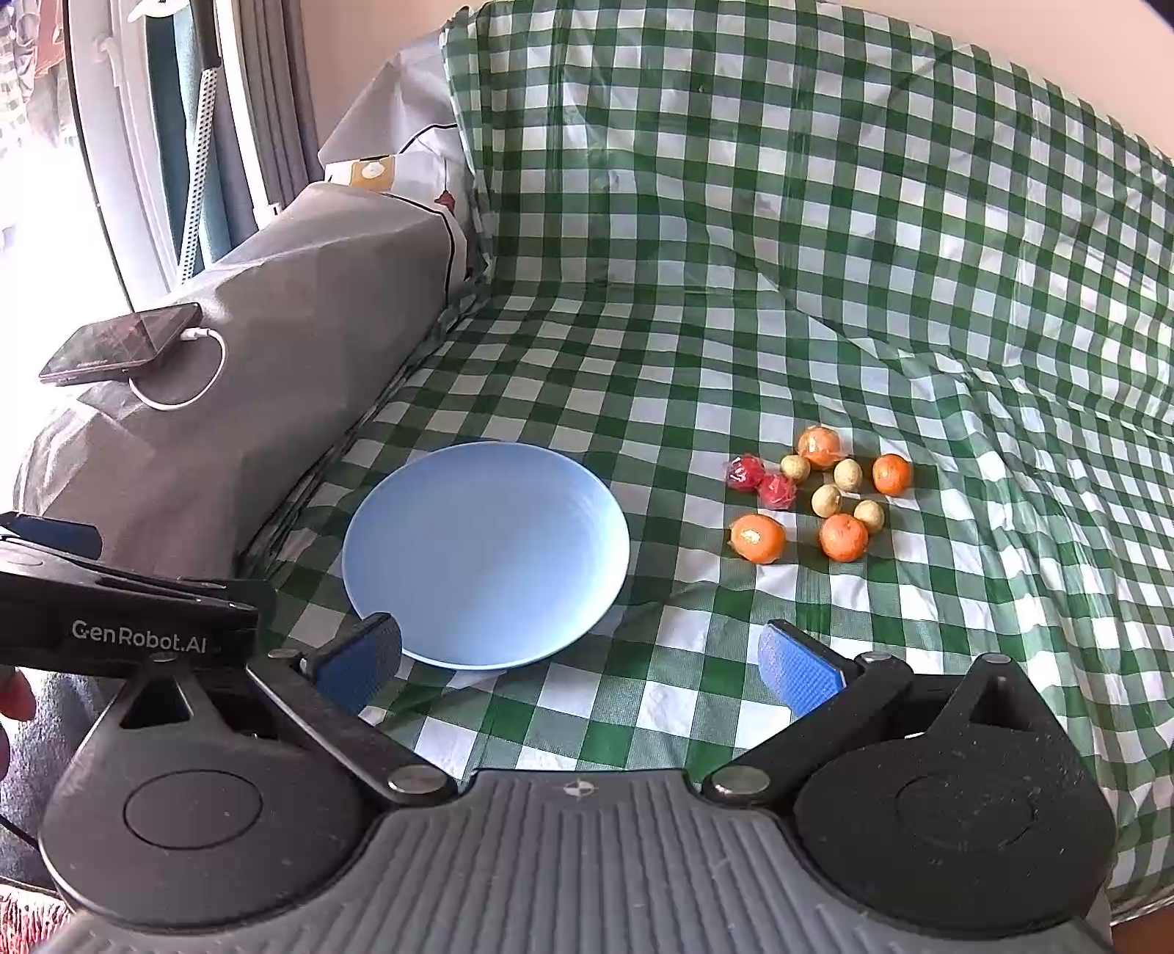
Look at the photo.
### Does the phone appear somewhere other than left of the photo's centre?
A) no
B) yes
A

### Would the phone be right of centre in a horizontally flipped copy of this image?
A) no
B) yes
B

